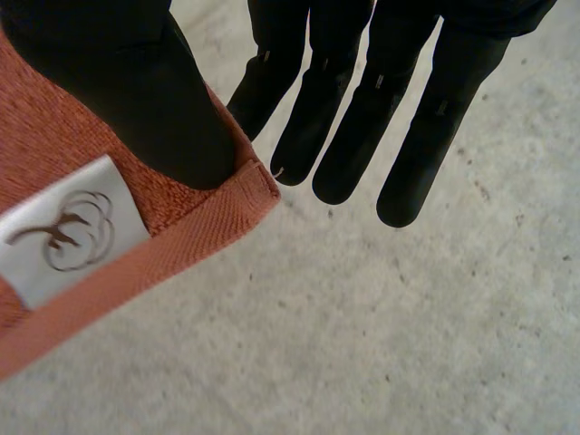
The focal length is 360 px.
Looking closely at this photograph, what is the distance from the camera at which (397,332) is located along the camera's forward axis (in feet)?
1.54

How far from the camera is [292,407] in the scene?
1.469ft

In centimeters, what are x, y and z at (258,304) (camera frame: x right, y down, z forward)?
(-3.7, 11.7, 46.8)

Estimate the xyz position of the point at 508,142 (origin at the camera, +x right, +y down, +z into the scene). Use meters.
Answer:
(0.327, -0.106, 0.522)

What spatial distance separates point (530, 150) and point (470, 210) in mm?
133

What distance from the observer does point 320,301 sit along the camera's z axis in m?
0.47

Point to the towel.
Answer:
(54, 154)

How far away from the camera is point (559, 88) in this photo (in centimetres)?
54.0

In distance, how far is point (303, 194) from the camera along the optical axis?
49.8 cm

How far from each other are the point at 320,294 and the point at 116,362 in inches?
10.74

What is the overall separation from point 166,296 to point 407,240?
0.33m

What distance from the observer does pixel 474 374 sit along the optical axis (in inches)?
18.30

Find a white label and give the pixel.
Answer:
(63,231)

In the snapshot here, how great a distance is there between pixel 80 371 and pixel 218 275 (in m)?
0.20

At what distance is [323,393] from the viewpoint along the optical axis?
453mm

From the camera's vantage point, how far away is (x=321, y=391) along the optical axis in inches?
17.83
